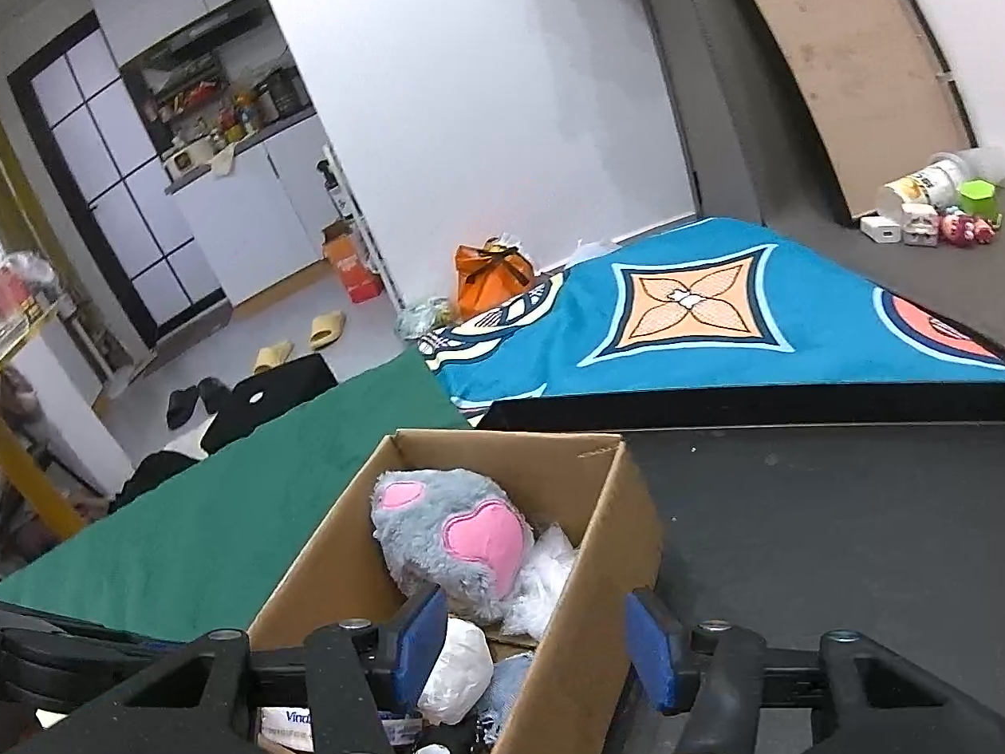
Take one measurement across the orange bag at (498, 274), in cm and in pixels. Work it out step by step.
True span ≈ 19.7 cm
Endpoints: (457, 284), (532, 267)
Span in pixels = √((532 - 457)² + (284 - 267)²) = 77 px
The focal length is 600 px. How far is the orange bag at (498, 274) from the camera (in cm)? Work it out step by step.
Distance from the camera = focal length · true span / span in pixels = 600 · 19.7 / 77 = 153.5 cm
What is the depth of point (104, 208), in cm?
240.5
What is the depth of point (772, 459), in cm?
37.4
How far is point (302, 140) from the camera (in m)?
2.219
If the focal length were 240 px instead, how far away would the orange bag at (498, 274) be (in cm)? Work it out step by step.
Distance from the camera = focal length · true span / span in pixels = 240 · 19.7 / 77 = 61.4 cm
